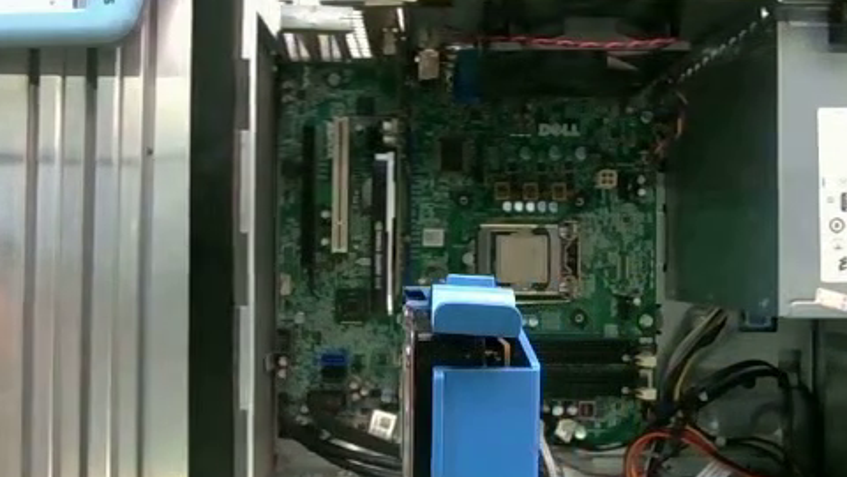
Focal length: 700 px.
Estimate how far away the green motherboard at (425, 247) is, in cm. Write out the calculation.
Physical size ≈ 24.1 cm
Endpoints: (279, 247), (655, 247)
Apparent size = 655 - 279 = 376 px
Depth = focal length * physical size / apparent size = 700 * 24.1 / 376 = 44.9 cm
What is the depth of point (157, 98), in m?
0.469
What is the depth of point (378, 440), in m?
0.377
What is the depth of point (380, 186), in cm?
38.3
